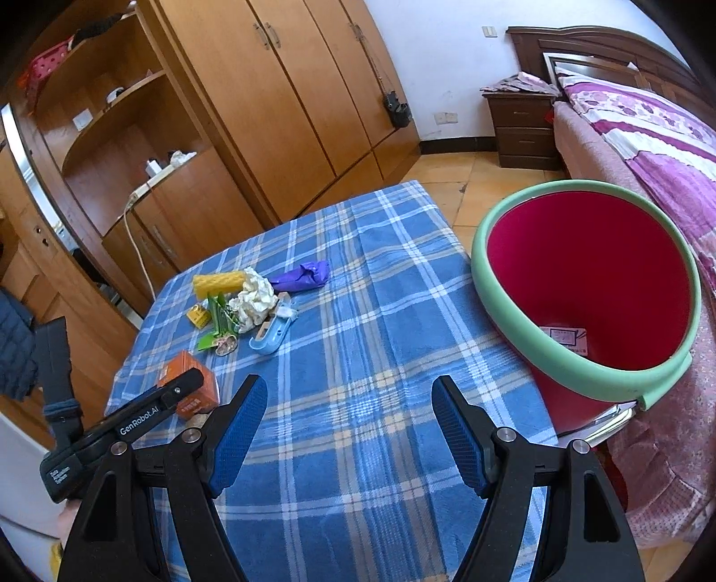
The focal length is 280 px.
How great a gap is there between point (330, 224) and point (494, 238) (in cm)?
24.9

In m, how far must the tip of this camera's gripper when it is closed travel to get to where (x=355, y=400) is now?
0.075

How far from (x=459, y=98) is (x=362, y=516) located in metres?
2.260

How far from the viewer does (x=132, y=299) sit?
94.7cm

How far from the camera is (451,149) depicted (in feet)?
6.014

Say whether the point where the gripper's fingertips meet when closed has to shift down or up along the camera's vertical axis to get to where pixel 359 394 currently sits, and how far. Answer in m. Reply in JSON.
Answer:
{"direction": "down", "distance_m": 0.029}

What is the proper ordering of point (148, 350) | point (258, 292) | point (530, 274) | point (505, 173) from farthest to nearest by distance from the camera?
point (505, 173) → point (148, 350) → point (530, 274) → point (258, 292)

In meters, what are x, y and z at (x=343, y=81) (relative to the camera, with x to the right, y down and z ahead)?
(-0.041, -1.168, 1.084)

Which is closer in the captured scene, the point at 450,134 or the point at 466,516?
the point at 466,516

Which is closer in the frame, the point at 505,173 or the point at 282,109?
the point at 282,109

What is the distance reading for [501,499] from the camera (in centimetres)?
4.8

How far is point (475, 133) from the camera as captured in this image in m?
1.643

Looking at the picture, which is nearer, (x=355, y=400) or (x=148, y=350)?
(x=355, y=400)

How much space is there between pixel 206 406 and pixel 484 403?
23.7 cm

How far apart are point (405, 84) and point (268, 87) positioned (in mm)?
1367

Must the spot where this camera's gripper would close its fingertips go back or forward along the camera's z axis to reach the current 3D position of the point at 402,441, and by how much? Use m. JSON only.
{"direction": "forward", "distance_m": 0.033}

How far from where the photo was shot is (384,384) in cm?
19.9

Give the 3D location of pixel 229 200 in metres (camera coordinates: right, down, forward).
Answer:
(-0.426, -0.371, 0.850)

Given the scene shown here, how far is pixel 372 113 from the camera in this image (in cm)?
132.7

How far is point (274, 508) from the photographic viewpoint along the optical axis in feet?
0.507

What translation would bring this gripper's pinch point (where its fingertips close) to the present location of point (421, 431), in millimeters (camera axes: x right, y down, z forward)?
(44, 44, 33)

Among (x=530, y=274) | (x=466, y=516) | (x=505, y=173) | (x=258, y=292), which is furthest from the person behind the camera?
(x=505, y=173)

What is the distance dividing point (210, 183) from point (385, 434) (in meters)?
0.932

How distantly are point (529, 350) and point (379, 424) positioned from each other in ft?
0.367

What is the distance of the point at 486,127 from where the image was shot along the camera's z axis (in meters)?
1.561

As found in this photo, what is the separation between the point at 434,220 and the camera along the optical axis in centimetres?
31.8

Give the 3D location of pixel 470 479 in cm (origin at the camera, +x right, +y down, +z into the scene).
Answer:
(3.7, 5.4, 6.8)
